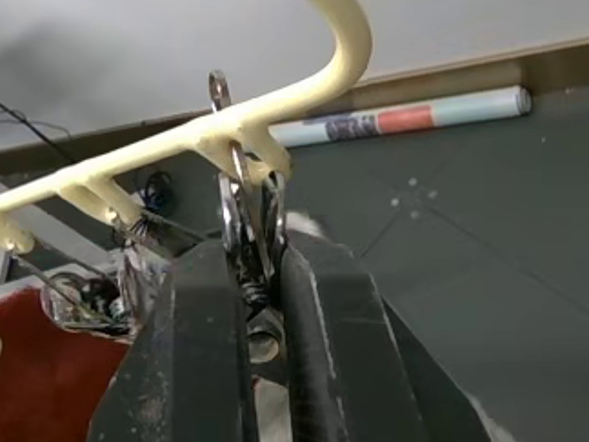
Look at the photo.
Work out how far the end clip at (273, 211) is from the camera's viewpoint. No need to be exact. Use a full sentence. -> The end clip at (273, 211) appears at a camera distance of 0.10 m.
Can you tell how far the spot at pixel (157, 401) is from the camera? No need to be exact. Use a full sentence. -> From where the picture was taken, the spot at pixel (157, 401) is about 0.06 m away.
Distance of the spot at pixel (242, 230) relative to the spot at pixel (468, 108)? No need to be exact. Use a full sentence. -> The straight-line distance between the spot at pixel (468, 108) and the spot at pixel (242, 230) is 1.11 m.
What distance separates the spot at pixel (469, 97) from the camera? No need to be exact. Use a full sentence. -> The camera sees the spot at pixel (469, 97) at a depth of 1.16 m.
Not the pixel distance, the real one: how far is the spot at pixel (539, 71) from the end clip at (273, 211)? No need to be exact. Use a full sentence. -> The straight-line distance between the spot at pixel (539, 71) and the end clip at (273, 211) is 1.09 m.
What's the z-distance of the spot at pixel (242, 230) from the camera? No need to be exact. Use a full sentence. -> Looking through the camera, the spot at pixel (242, 230) is about 0.10 m away.
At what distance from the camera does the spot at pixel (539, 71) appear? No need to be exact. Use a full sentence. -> The spot at pixel (539, 71) appears at a camera distance of 1.10 m.
